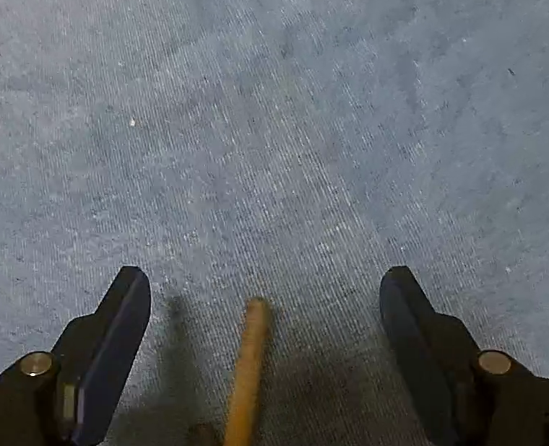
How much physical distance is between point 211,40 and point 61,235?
10.6cm

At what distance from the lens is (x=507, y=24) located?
188mm

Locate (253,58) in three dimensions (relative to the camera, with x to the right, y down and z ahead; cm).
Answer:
(-0.9, -7.0, 18.1)

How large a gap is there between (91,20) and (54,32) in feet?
0.068

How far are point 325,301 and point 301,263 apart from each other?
0.016 meters

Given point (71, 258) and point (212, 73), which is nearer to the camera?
point (71, 258)

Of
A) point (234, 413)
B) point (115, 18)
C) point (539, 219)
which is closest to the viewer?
point (234, 413)

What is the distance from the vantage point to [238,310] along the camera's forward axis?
15.0 cm

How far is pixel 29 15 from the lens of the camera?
0.634 feet

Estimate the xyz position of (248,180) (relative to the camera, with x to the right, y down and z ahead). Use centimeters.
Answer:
(-1.0, -1.6, 16.5)

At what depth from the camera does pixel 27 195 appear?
0.163 metres

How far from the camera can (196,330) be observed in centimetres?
14.8

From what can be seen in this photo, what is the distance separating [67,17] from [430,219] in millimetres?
197

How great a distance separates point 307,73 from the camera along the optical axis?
0.586ft

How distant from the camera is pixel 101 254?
156 mm

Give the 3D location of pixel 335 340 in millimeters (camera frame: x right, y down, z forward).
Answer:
(21, 40, 147)

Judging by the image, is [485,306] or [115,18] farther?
[115,18]

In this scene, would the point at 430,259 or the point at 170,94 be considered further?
the point at 170,94

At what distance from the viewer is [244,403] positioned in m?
0.137

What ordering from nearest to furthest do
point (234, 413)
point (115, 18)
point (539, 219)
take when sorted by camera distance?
point (234, 413), point (539, 219), point (115, 18)

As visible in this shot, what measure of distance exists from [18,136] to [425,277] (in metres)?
0.178

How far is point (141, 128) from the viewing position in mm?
172

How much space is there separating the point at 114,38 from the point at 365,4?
0.122 m
